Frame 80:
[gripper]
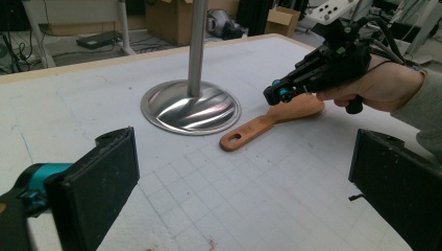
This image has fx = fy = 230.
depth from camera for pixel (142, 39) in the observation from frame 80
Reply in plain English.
It's 2143 mm away.
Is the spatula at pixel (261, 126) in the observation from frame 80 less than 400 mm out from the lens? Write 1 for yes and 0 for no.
1
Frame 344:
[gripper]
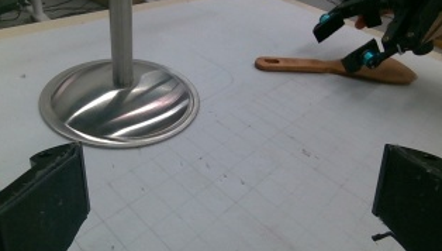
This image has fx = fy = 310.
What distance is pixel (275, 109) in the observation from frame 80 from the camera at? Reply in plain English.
350 mm, roughly.
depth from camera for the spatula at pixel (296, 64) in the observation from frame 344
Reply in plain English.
It's roughly 404 mm from the lens.
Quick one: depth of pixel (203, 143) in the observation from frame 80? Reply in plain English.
Maybe 276 mm.
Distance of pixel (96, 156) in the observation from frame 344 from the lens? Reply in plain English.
Roughly 226 mm from the viewpoint.
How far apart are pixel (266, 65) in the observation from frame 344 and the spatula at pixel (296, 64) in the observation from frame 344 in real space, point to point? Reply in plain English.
Close to 43 mm.
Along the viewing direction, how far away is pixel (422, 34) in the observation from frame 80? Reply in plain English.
Its depth is about 2552 mm.
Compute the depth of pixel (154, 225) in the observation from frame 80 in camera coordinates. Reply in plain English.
It's 184 mm away.
